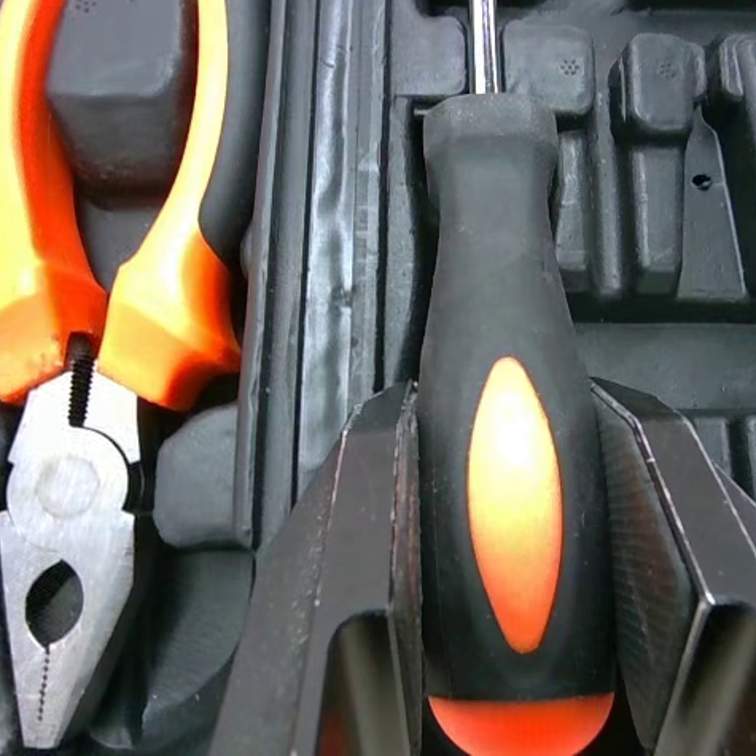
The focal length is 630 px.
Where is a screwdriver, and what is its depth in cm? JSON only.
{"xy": [494, 249], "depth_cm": 8.8}
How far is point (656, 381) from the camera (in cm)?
11.7
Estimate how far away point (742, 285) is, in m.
0.12
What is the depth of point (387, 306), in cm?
10.6
